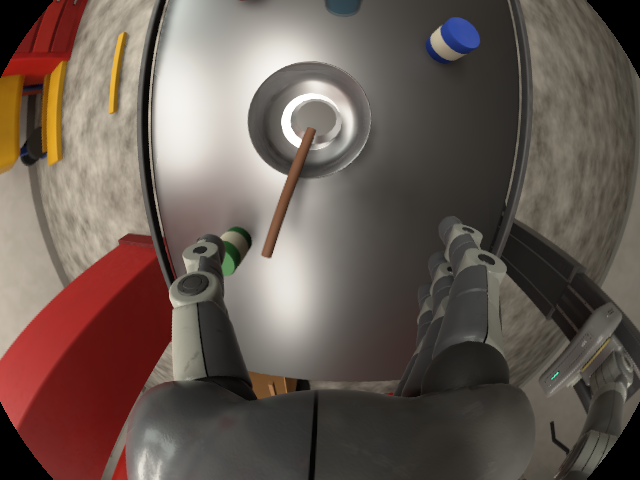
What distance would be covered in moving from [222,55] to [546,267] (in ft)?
3.73

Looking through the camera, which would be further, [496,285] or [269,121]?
[269,121]

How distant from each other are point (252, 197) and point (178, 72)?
0.32 m

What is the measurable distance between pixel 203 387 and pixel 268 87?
348mm

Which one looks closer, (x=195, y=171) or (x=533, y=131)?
(x=195, y=171)

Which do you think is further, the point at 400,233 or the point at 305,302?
the point at 305,302

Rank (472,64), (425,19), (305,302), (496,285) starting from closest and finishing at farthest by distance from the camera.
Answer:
(496,285) < (425,19) < (472,64) < (305,302)

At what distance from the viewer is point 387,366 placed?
1.972ft

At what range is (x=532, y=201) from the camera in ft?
3.65

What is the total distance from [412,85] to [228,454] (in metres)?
0.43

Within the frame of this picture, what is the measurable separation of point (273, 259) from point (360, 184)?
0.748 feet

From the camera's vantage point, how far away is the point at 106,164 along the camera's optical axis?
3.751 feet

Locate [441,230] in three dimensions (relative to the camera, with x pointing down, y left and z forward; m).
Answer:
(-0.007, -0.087, 0.138)

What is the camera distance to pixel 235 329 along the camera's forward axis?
55.0 centimetres

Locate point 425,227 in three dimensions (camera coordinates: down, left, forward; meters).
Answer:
(-0.025, -0.207, 0.390)

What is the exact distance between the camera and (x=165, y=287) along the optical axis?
129.5cm

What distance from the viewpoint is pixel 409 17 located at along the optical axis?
213mm

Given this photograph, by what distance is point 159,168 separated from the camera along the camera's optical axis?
0.36 m

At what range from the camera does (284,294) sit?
478mm

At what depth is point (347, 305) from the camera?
1.585ft

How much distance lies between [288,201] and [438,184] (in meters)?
0.27

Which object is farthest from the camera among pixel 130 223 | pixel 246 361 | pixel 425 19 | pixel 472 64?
pixel 130 223

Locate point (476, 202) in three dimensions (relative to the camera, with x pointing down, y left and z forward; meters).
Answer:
(-0.077, -0.321, 0.358)
